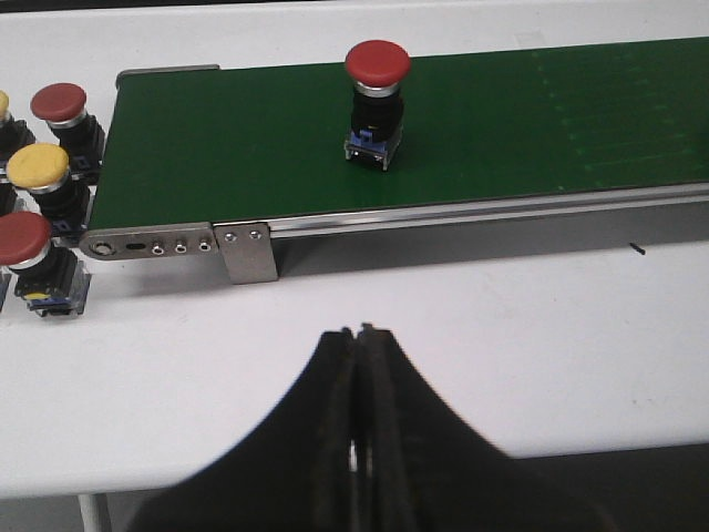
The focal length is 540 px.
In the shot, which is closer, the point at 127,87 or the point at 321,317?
the point at 321,317

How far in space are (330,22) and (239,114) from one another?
0.242 m

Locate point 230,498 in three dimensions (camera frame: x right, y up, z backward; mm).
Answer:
(-14, -28, -60)

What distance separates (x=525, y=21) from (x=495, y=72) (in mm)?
210

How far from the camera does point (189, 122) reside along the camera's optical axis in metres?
0.393

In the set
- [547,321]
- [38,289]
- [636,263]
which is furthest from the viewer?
[636,263]

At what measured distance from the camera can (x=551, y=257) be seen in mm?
411

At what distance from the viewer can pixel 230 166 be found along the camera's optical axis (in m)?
0.368

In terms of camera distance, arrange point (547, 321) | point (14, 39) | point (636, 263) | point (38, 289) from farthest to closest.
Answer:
point (14, 39) > point (636, 263) > point (547, 321) > point (38, 289)

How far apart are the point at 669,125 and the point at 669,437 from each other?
8.37 inches

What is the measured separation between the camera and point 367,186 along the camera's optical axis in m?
0.357

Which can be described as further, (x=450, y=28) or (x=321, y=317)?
(x=450, y=28)

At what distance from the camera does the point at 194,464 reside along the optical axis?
12.77 inches

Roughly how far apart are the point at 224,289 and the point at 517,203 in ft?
0.698

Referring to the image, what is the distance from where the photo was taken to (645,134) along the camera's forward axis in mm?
386

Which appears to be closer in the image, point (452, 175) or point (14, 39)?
point (452, 175)

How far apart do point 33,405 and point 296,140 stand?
9.44 inches

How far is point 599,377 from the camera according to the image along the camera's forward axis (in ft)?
1.169

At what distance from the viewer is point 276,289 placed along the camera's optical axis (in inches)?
15.51

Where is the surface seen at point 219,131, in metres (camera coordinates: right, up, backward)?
(-0.096, 0.078, -0.388)

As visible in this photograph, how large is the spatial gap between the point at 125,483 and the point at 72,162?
247 millimetres

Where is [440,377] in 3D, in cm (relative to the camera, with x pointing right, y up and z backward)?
(5.6, -8.9, -35.6)

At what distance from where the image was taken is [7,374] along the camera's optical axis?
356mm
